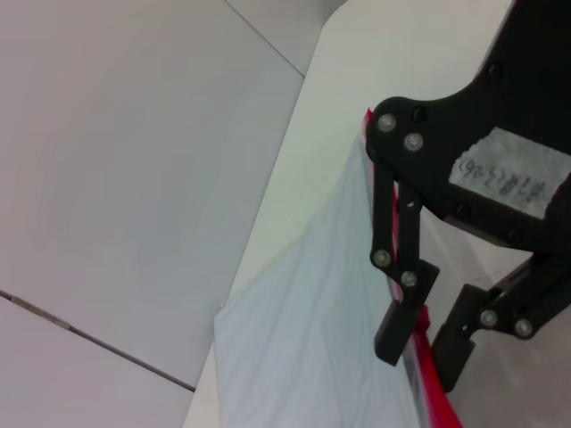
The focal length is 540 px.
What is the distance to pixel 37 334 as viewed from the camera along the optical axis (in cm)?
36.1

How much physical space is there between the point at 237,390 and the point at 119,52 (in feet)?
0.93

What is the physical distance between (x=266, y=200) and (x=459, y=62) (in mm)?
219

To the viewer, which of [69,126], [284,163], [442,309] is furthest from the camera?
[284,163]

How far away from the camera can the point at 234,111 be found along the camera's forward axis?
53.7 cm

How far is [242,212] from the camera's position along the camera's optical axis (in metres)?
0.52

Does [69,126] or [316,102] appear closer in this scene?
[69,126]

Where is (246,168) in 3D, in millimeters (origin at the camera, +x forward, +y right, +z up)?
(536, -32, 47)

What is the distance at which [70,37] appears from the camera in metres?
0.42

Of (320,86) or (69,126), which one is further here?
(320,86)

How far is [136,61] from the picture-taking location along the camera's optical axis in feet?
1.51

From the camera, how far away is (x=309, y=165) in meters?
0.51

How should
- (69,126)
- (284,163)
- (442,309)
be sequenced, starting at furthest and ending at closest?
(284,163) > (69,126) > (442,309)

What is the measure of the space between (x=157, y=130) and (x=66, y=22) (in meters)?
0.10

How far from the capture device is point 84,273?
0.39 m

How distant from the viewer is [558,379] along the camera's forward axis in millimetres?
219

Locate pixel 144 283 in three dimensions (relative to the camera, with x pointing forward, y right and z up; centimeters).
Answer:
(42.5, -10.5, -5.3)

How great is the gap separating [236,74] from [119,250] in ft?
0.76

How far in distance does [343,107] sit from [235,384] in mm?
280

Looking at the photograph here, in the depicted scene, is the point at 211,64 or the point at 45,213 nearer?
the point at 45,213

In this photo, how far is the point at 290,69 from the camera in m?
0.62

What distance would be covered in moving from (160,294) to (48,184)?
0.12 metres

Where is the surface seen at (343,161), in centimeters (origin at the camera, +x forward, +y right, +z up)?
(46.4, 5.4, 4.7)
